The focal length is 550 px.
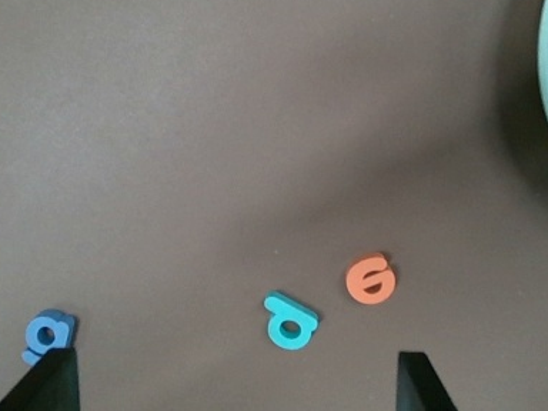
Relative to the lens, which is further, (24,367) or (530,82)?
(24,367)

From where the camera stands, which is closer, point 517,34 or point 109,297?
point 517,34

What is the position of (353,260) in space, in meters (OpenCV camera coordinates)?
(0.043, 0.029, 0.300)

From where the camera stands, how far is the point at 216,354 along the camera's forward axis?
0.319 meters

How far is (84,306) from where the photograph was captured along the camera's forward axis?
31.6 centimetres

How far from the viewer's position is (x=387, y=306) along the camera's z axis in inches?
12.04

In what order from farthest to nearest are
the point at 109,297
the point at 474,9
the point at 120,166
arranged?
the point at 109,297 → the point at 120,166 → the point at 474,9

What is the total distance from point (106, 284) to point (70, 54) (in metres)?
0.126

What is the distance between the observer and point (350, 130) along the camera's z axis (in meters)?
0.280

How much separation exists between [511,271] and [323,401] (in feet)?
0.420

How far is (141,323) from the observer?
1.038 ft

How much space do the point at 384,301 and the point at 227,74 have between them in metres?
0.148

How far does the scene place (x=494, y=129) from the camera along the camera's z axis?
27.5cm

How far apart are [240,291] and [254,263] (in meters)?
0.019

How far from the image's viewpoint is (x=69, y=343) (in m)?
0.318

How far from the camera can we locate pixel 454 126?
276mm

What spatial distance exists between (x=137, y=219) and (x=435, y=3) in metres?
0.189

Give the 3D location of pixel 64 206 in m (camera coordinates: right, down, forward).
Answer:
(-0.113, 0.000, 0.300)

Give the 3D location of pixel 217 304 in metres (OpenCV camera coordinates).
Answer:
(-0.031, 0.054, 0.311)

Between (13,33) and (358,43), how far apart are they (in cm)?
17.6

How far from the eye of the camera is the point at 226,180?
0.291 meters

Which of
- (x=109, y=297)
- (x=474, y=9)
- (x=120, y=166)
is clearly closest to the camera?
(x=474, y=9)

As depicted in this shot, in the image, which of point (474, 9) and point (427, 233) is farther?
point (427, 233)
